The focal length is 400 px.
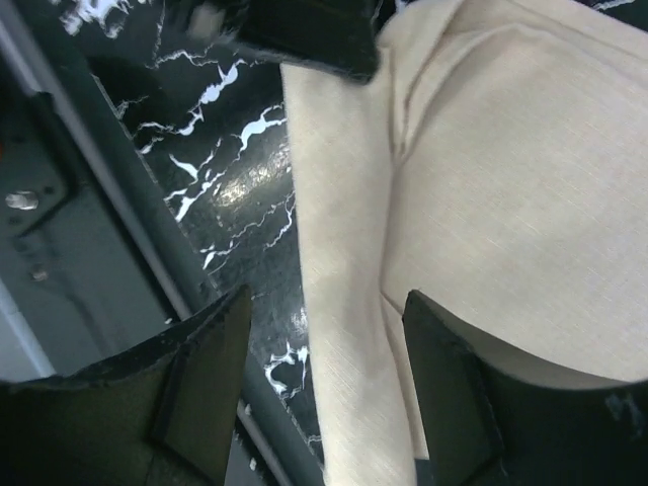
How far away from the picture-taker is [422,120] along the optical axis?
20.3 cm

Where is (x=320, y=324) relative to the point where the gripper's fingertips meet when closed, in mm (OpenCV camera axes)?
(-2, 20, 53)

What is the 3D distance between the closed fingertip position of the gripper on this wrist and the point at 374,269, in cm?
6.2

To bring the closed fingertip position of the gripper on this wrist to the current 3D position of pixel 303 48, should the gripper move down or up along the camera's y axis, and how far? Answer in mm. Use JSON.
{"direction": "up", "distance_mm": 96}

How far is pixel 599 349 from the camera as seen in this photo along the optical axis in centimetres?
19.7

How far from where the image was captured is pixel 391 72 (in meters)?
0.193

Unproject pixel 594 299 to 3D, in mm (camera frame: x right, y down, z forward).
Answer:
(132, 26, 195)

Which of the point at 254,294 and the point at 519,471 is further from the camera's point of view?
the point at 254,294

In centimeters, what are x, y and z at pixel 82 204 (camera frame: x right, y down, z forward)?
(-16.6, -2.9, 26.6)

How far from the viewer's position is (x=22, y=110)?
260 millimetres

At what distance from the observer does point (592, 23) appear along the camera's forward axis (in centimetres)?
17.8

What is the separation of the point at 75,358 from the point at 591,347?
0.330 m

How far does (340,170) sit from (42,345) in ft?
0.868

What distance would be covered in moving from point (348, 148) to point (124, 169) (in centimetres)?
15.9

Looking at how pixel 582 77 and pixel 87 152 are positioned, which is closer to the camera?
pixel 582 77

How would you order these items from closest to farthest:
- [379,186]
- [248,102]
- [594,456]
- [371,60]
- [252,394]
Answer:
1. [594,456]
2. [371,60]
3. [379,186]
4. [248,102]
5. [252,394]

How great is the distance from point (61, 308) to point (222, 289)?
13.0cm

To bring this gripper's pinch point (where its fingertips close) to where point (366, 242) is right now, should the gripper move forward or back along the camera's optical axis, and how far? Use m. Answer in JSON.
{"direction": "forward", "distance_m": 0.049}

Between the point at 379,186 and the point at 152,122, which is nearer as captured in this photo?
the point at 379,186

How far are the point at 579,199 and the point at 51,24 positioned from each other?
0.330m

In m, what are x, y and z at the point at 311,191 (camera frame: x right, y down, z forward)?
(-0.008, -0.027, 0.195)

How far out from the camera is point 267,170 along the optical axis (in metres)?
0.230

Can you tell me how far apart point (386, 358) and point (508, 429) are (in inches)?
6.00

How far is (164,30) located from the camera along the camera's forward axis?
233 millimetres

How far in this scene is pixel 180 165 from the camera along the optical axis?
244 millimetres

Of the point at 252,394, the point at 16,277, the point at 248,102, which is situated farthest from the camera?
the point at 16,277

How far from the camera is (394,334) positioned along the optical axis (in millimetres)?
224
